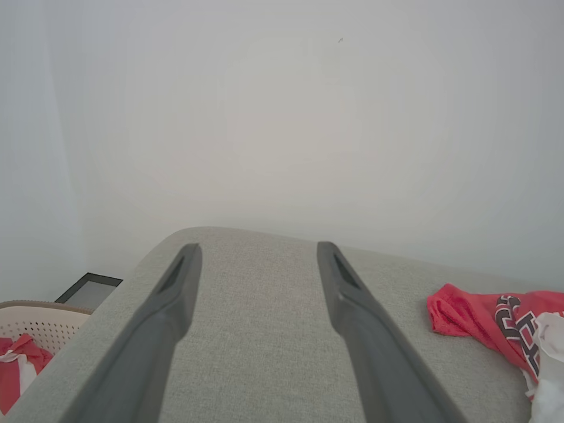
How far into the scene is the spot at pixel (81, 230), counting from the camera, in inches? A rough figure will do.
roughly 28 inches
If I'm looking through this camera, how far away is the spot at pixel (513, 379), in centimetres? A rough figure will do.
roughly 29 centimetres
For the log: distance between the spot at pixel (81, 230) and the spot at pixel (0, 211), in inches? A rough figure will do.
roughly 9 inches
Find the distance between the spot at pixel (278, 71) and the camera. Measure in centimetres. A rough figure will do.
roughly 51 centimetres
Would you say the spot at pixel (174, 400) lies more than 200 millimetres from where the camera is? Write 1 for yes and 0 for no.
1
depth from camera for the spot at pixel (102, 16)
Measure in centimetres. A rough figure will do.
roughly 49 centimetres
